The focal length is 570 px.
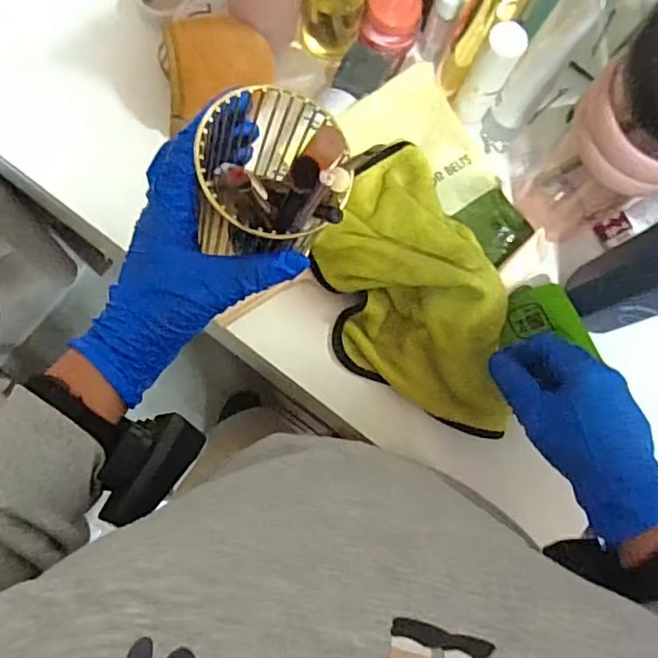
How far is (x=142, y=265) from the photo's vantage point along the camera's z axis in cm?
31.9

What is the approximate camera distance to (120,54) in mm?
527

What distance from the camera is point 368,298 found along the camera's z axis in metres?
0.48

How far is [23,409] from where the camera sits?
29.2cm

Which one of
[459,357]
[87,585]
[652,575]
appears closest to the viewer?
[87,585]

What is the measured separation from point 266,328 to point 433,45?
28.9 cm

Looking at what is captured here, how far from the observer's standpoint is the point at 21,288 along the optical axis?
91.8 cm

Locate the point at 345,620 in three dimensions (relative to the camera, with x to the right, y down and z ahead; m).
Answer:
(0.005, 0.089, 0.167)

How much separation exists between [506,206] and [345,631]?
429 mm

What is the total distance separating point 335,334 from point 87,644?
0.35 meters

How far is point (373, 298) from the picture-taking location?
1.584 feet

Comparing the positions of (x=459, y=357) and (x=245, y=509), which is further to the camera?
(x=459, y=357)

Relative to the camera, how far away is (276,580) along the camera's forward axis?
176mm

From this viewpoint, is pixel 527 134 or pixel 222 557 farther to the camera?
pixel 527 134

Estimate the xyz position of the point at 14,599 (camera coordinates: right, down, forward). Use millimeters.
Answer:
(-98, 84, 170)

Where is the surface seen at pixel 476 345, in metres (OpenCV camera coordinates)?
(0.116, 0.015, 0.454)

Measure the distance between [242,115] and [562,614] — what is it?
0.895 ft

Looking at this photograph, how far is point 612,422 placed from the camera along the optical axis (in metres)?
0.36

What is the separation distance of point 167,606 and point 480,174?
448 millimetres

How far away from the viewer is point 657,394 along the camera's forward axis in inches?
21.37

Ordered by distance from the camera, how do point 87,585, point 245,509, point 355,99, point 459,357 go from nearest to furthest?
point 87,585 < point 245,509 < point 459,357 < point 355,99

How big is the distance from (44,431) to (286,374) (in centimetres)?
22.5

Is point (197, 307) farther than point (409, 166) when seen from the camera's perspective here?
No
